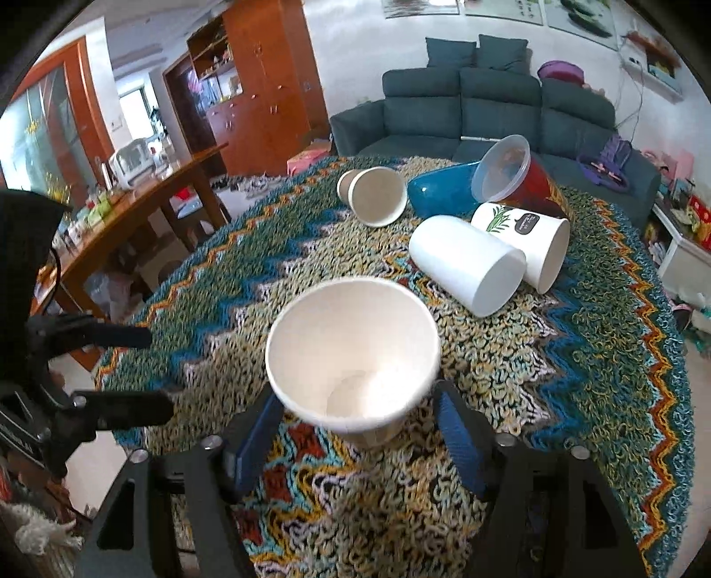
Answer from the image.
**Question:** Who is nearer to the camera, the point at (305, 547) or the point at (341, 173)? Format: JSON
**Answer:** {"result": "point at (305, 547)"}

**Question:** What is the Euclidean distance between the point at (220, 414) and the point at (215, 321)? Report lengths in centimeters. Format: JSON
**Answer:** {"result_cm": 10.9}

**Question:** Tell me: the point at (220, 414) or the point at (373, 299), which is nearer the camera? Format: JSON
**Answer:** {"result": "point at (373, 299)"}

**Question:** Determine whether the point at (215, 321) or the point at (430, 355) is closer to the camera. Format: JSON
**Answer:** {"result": "point at (430, 355)"}

